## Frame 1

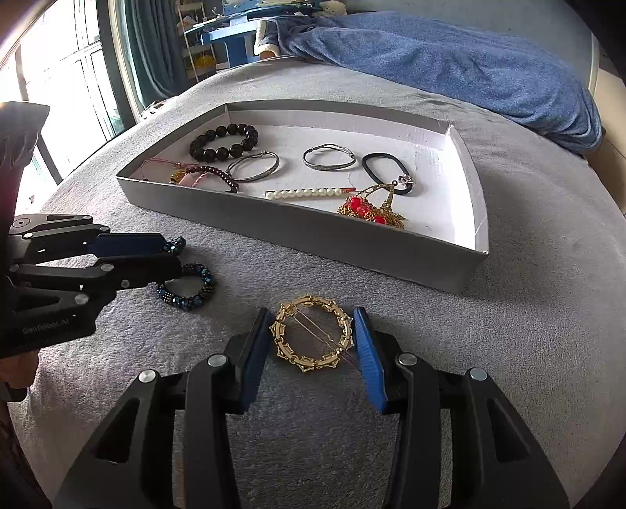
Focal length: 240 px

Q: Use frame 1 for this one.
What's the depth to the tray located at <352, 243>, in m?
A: 0.118
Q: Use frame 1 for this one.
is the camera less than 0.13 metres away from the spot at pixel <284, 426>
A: yes
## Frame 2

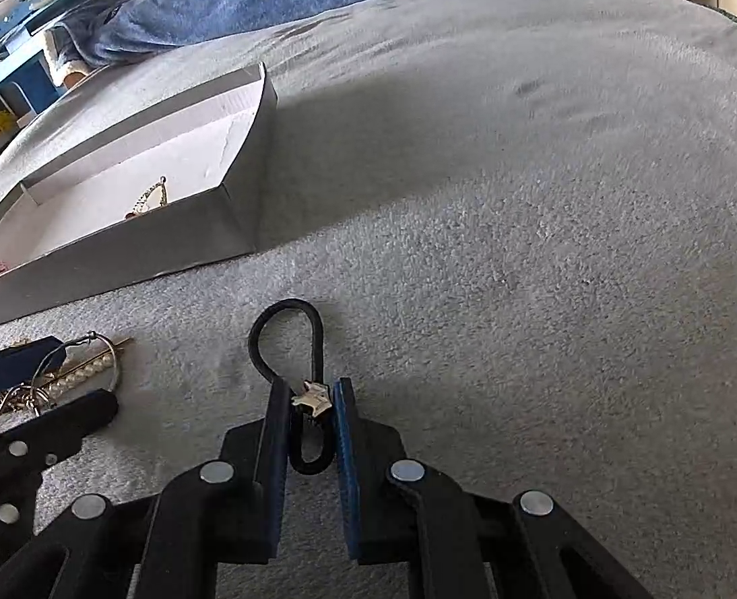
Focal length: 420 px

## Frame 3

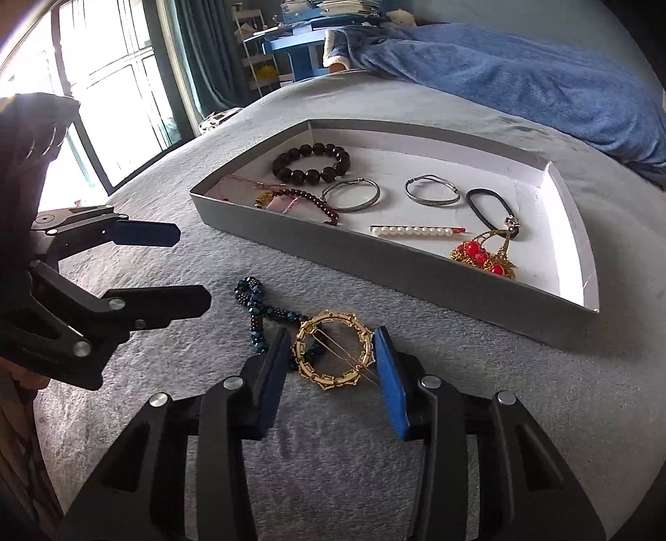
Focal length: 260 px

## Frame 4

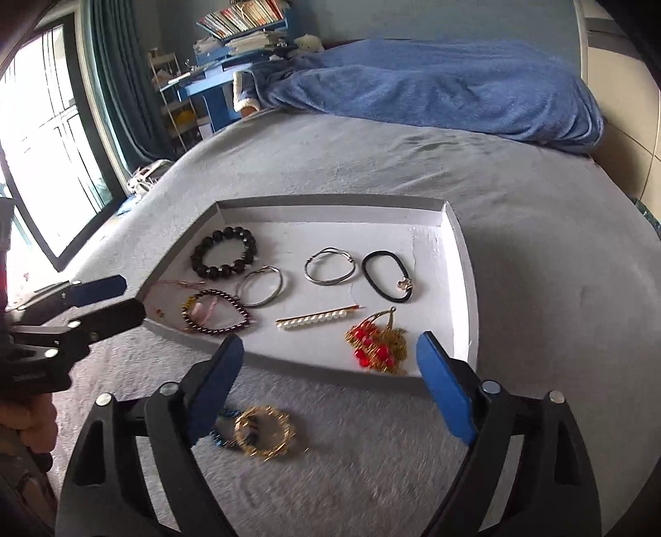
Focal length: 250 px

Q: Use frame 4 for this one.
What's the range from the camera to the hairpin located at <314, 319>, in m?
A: 0.200
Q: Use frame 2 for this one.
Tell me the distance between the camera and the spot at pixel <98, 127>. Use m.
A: 0.464
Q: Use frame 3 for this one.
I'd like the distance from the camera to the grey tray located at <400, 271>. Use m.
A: 0.123
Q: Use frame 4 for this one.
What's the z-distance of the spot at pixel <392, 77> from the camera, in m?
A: 0.635
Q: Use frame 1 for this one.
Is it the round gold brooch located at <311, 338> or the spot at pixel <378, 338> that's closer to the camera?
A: spot at pixel <378, 338>
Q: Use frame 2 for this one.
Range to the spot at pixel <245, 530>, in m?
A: 0.063
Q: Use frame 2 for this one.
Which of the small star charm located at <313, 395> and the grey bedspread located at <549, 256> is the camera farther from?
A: grey bedspread
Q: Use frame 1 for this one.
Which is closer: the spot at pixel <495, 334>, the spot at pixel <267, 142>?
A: spot at pixel <495, 334>
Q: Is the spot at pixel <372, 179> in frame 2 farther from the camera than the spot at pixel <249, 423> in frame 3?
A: yes
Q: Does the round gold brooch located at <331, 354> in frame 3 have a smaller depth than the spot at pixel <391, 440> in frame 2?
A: no
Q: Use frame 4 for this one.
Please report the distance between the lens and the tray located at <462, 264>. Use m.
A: 0.183
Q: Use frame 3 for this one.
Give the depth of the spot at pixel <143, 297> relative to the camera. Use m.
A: 0.089
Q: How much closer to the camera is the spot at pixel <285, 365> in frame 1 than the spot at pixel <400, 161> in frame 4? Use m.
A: 0.302
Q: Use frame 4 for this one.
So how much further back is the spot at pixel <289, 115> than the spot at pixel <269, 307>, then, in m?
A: 0.592
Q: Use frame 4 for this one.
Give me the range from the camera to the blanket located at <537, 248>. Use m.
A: 0.227
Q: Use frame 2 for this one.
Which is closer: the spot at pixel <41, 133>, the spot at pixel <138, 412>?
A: spot at pixel <138, 412>
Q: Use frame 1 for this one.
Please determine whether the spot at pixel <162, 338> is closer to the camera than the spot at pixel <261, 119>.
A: yes
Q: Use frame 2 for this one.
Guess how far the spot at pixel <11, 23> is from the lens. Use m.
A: 0.974
